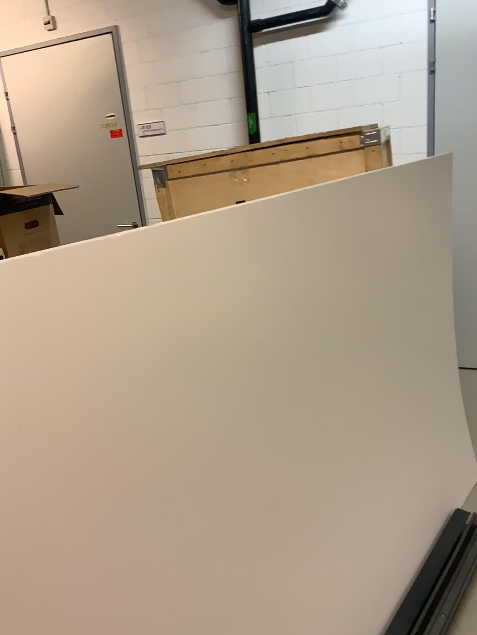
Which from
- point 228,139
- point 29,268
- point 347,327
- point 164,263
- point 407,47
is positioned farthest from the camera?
point 228,139

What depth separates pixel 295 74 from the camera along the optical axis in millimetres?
3193

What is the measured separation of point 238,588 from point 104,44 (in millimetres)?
3551

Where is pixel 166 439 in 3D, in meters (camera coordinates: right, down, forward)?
(-0.15, 0.27, 1.11)

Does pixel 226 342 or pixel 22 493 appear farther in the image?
pixel 226 342

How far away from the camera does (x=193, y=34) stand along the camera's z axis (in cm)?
338

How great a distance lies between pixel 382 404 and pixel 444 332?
1.83 ft

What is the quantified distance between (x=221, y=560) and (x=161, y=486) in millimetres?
271

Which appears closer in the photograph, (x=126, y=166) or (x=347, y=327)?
(x=347, y=327)

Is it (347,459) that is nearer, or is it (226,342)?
(226,342)

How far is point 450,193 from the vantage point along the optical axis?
2.23 metres

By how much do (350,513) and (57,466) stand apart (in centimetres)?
102

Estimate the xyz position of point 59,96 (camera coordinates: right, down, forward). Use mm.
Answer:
(-1312, -1580, 3887)

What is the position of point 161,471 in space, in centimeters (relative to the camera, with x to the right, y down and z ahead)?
(-16, 34, 110)

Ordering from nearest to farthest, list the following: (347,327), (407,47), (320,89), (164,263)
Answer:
(164,263) < (347,327) < (407,47) < (320,89)

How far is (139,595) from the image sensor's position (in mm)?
1047

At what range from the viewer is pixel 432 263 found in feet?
6.66

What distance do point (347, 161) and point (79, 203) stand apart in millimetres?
2822

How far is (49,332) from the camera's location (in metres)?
0.91

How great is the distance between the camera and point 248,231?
126 cm

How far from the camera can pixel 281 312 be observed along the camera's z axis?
136cm

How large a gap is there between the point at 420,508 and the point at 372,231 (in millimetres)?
1046

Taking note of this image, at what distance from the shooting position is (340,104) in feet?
10.3
